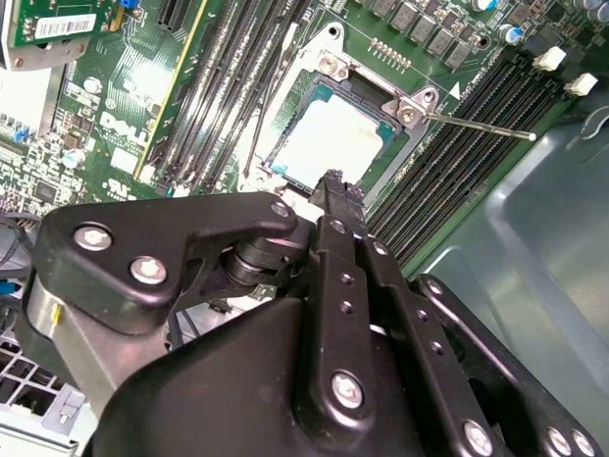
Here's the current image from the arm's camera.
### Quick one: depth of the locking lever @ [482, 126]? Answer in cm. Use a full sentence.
Seen from the camera, the locking lever @ [482, 126] lies at a depth of 15.2 cm.

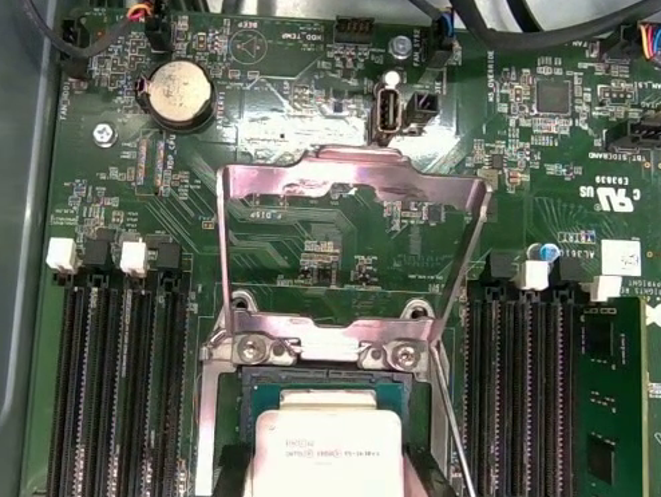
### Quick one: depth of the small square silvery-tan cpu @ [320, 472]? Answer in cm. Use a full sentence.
Seen from the camera, the small square silvery-tan cpu @ [320, 472] lies at a depth of 15.0 cm.

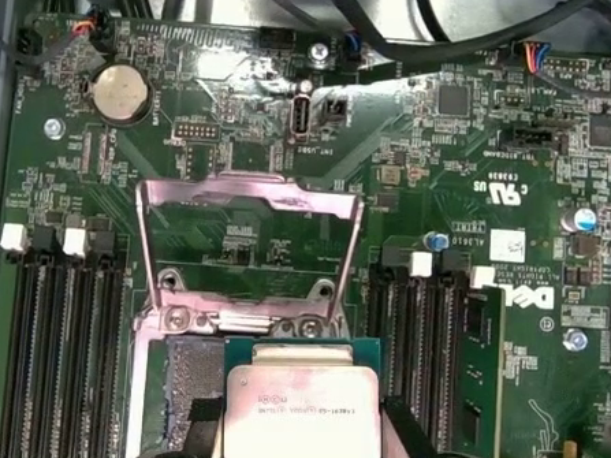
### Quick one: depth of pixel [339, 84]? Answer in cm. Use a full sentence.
Seen from the camera, pixel [339, 84] lies at a depth of 20.1 cm.

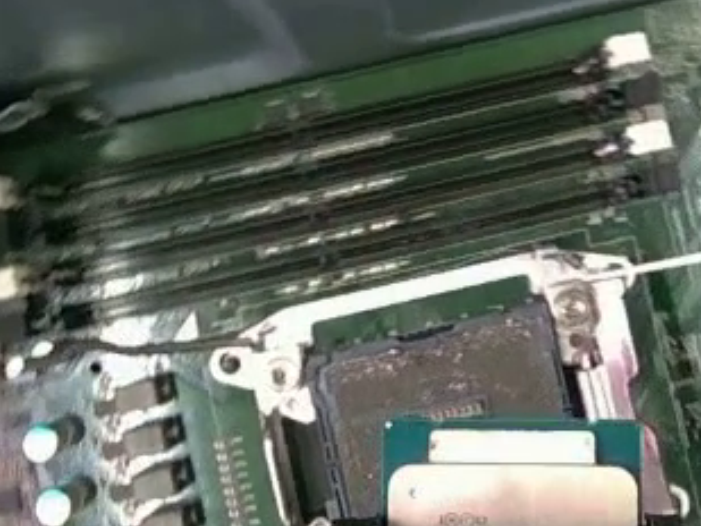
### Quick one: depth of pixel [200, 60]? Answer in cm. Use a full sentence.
Seen from the camera, pixel [200, 60] lies at a depth of 19.7 cm.

